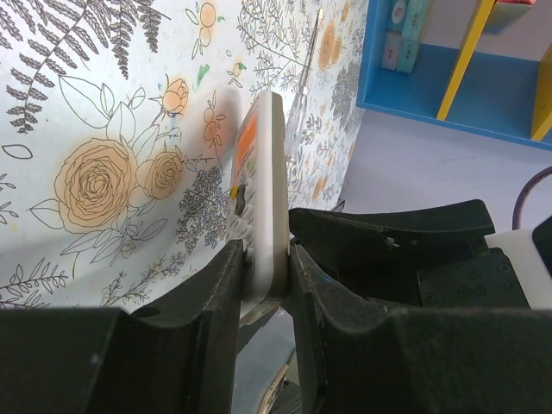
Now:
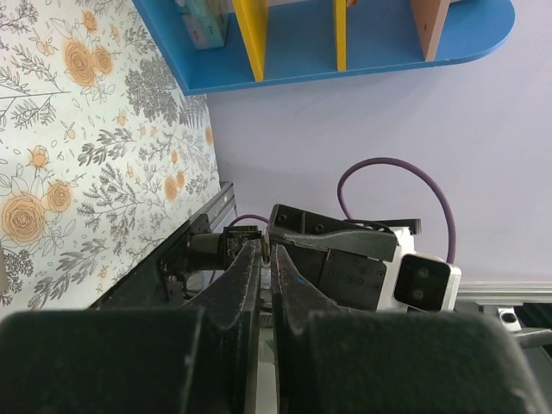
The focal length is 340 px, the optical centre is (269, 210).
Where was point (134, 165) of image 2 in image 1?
[311, 156]
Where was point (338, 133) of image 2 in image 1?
[477, 196]
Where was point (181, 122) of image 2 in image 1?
[345, 129]
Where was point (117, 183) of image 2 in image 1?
[298, 168]
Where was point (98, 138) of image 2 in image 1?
[307, 120]
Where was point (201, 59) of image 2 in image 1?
[383, 77]
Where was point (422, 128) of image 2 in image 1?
out of view
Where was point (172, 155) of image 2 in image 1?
[329, 158]
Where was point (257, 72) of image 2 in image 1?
[444, 110]
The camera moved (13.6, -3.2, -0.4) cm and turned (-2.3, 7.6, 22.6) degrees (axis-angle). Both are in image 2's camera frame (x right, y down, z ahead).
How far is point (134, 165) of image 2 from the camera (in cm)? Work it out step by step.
Match in image 1: (311, 156)
Lens distortion: small
Corrected for the turn = (311, 156) rotated by (2.3, -7.6, -22.6) degrees = (240, 139)
Parallax in x = 240 − 134 = 106 px
Pixels from centre = 240 − 269 = -29 px
Depth = (focal length × move right − pixels from centre × move ahead) / parallax = (340 × 13.6 − (-29) × (-0.4)) / 106 = (4624 − 11.6) / 106 = 4612.4 / 106 = 43.5 cm
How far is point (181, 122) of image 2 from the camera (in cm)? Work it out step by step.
Match in image 1: (345, 129)
Lens distortion: small
Corrected for the turn = (345, 129) rotated by (2.3, -7.6, -22.6) degrees = (261, 102)
Parallax in x = 261 − 181 = 80 px
Pixels from centre = 261 − 269 = -8 px
Depth = (focal length × move right − pixels from centre × move ahead) / parallax = (340 × 13.6 − (-8) × (-0.4)) / 80 = (4624 − 3.2) / 80 = 4620.8 / 80 = 57.8 cm
